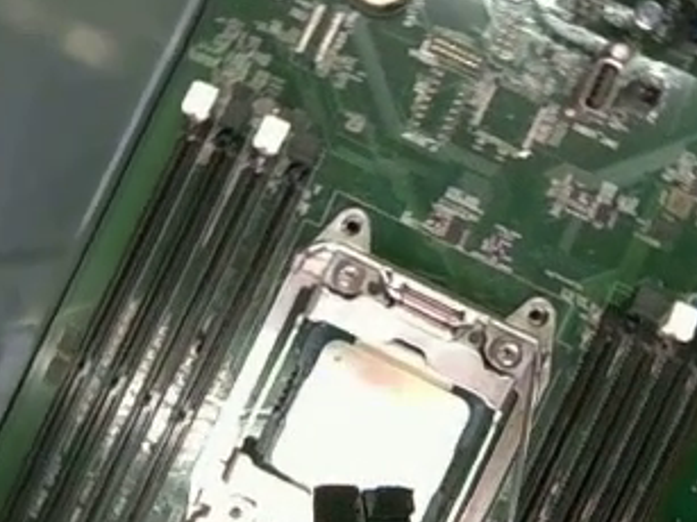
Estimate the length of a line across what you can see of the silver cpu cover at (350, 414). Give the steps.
Physical size ≈ 7.4 cm
Edge pixels: (247, 368), (499, 481)
Apparent size = √((499 − 247)² + (481 − 368)²) = 276 px
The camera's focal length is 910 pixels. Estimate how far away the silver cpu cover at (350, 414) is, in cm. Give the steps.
Depth = focal length × physical size ÷ apparent size = 910 × 7.4 ÷ 276 = 24.4 cm
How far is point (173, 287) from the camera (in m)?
0.25
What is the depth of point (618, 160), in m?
0.24
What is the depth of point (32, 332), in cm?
24.1
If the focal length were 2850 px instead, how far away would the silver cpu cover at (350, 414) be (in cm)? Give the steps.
Depth = focal length × physical size ÷ apparent size = 2850 × 7.4 ÷ 276 = 76.4 cm
